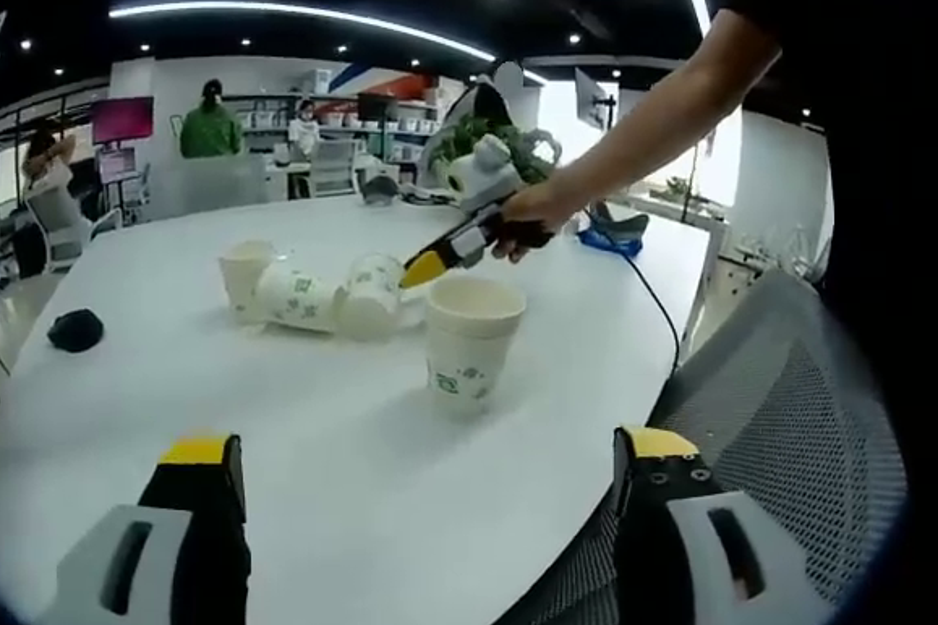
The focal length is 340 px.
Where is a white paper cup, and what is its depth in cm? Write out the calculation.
Pixel: (295, 300)
Opposite edges: (291, 325), (304, 273)
Size in pixels = √((304 − 291)² + (325 − 273)²) = 54 px
Actual size ≈ 5.6 cm
Distance from the camera = focal length × actual size / size in pixels = 340 × 5.6 / 54 = 35.3 cm
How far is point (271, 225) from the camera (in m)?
0.807
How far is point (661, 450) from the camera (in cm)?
7.7
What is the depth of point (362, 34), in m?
4.440
